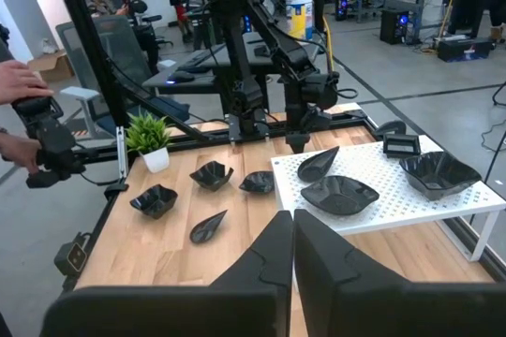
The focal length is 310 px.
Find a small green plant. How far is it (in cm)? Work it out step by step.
Position in the image: (147, 139)
Endpoints: (127, 132), (169, 135)
Span in pixels = √((169 - 127)² + (135 - 132)²) = 42 px
Real span ≈ 10.5 cm
Depth = focal length · real span / span in pixels = 310 · 10.5 / 42 = 77.5 cm
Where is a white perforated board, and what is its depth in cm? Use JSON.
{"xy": [401, 209], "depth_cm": 44.6}
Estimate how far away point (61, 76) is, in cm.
469.6
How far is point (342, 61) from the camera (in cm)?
427.5
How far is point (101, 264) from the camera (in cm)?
59.0
